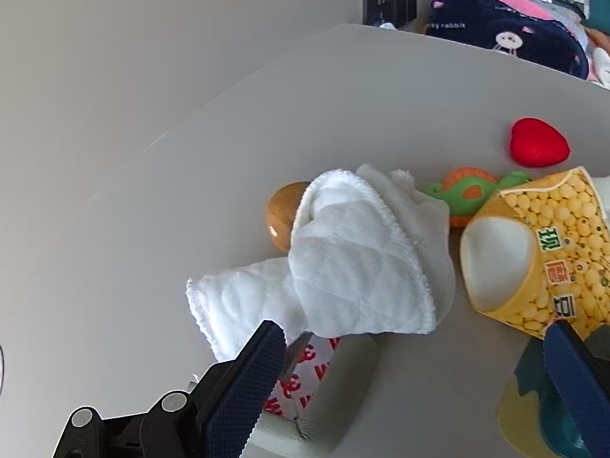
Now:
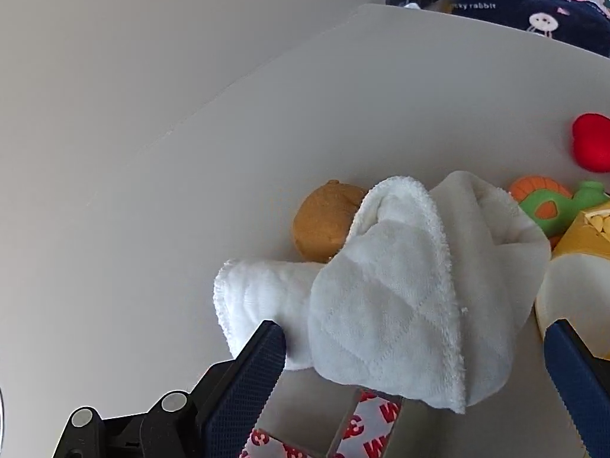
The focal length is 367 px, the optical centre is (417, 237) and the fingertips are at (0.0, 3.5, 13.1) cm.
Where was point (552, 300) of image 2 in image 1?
[471, 260]
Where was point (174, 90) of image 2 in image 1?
[168, 99]
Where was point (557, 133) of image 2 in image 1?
[499, 136]
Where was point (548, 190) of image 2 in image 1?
[475, 177]
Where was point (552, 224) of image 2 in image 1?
[475, 203]
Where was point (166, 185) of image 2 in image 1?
[160, 182]
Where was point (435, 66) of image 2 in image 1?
[398, 81]
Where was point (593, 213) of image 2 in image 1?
[508, 191]
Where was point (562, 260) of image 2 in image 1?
[475, 225]
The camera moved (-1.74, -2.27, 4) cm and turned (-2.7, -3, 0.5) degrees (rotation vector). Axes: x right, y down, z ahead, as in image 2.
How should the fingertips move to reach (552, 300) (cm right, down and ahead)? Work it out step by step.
In image 1: (471, 260)
Lens distortion: too large to triangulate
Depth ≈ 12.5 cm
Right of the camera ≈ 4.9 cm
Down from the camera ≈ 2.3 cm
Offset = (right, down, depth) - fingertips = (4.9, 2.3, 12.5) - (0.0, 3.5, 13.1) = (4.9, -1.2, -0.6) cm
If I closed now, would that point be between the fingertips? maybe
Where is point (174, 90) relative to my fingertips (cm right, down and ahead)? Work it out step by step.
In image 1: (168, 99)
Lens distortion: too large to triangulate
Depth ≈ 22.9 cm
Right of the camera ≈ -19.5 cm
Down from the camera ≈ -11.8 cm
Offset = (right, down, depth) - fingertips = (-19.5, -11.8, 22.9) - (0.0, 3.5, 13.1) = (-19.5, -15.3, 9.8) cm
If I closed now, would that point be between the fingertips? no
